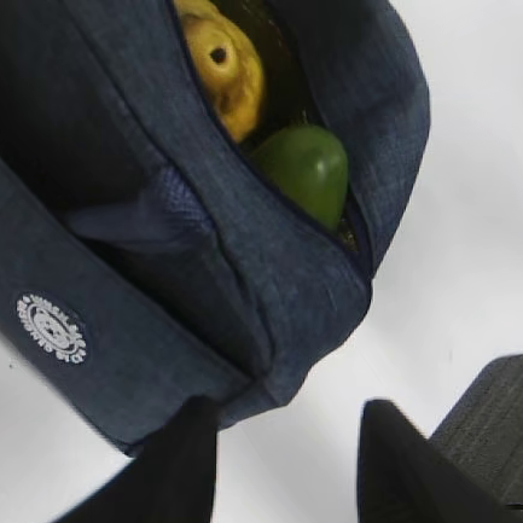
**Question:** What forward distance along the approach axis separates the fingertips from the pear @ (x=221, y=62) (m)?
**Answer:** 0.122

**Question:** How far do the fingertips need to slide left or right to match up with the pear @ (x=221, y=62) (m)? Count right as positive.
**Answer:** -0.024

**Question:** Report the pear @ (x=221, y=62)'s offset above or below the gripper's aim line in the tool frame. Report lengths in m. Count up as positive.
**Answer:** 0.066

